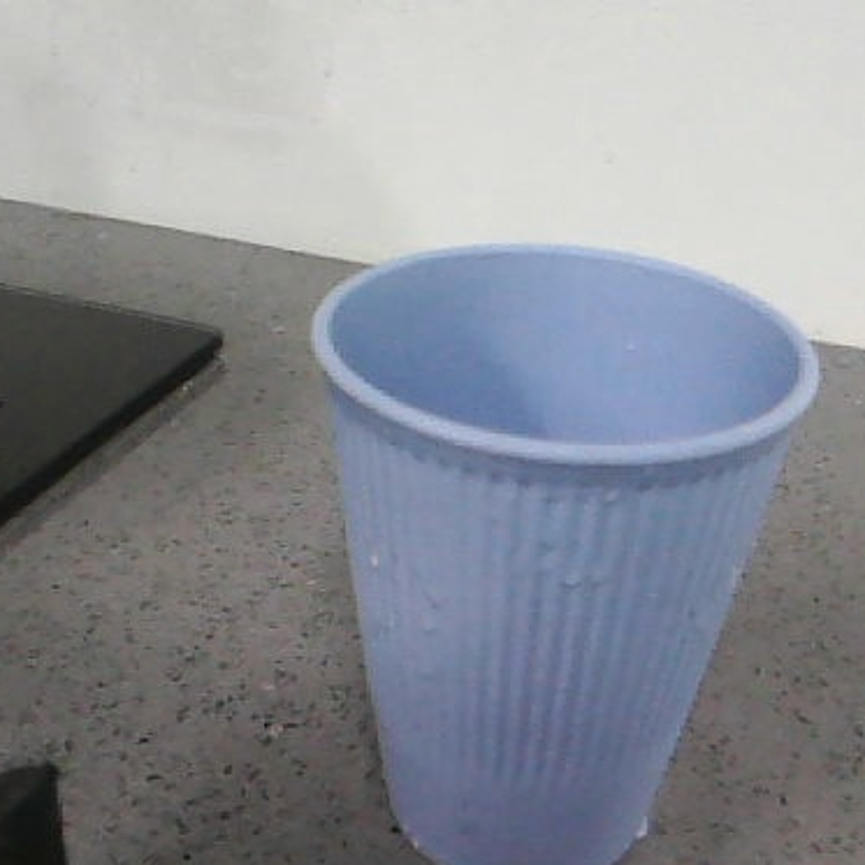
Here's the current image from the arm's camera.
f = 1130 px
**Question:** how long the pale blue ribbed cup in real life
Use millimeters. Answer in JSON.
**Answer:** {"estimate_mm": 116}

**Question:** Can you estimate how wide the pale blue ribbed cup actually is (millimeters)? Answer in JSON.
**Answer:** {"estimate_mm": 68}

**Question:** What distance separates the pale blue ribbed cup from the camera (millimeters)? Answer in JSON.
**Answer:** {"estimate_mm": 222}

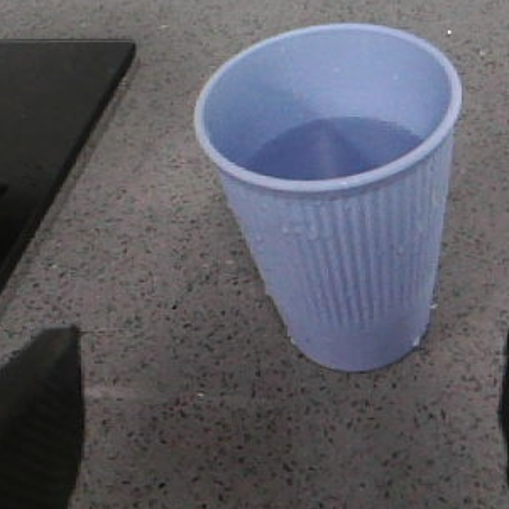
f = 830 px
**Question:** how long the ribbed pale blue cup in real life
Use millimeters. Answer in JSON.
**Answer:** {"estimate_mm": 117}

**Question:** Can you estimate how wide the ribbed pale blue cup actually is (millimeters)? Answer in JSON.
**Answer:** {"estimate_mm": 72}

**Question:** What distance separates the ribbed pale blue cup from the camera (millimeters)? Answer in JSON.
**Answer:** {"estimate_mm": 302}

